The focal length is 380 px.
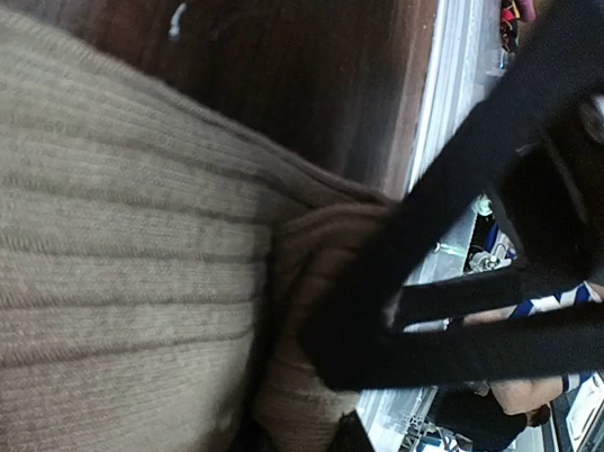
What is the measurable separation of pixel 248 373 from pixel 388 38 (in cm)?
10.6

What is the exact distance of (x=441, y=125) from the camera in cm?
20.2

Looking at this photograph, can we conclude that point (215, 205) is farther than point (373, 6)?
No

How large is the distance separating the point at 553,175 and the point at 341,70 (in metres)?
0.07

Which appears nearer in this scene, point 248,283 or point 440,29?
point 248,283

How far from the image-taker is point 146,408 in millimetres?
55

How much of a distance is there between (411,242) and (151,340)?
45 mm

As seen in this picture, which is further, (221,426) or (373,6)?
(373,6)

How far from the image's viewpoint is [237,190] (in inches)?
2.59

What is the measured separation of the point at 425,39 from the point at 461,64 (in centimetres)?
9.6

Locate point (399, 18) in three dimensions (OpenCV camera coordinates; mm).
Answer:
(34, -72, 115)

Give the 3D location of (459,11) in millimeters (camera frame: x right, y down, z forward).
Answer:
(98, -133, 196)

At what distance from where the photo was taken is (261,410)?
76 mm

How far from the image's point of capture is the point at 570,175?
0.06 meters

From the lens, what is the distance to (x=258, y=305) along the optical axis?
0.251 ft

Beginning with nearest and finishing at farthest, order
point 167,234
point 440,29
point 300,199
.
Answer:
1. point 167,234
2. point 300,199
3. point 440,29

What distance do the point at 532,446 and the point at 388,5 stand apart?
3.34 m

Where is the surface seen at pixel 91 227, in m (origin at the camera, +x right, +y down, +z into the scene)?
(-0.027, 0.000, 0.044)

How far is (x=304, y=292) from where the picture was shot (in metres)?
0.07

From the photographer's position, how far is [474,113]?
2.05 inches

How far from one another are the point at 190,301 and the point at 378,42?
0.09 meters

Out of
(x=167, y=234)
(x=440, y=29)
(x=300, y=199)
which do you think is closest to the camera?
(x=167, y=234)

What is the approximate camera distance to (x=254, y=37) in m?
0.06
